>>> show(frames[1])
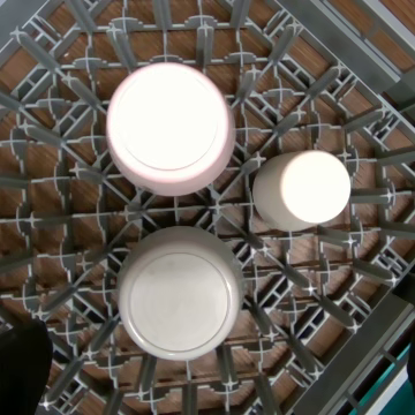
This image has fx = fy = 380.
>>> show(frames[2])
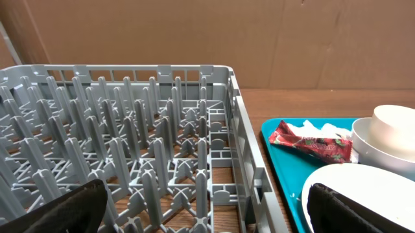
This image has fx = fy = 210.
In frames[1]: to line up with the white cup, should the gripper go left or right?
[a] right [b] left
a
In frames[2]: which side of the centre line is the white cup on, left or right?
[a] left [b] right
b
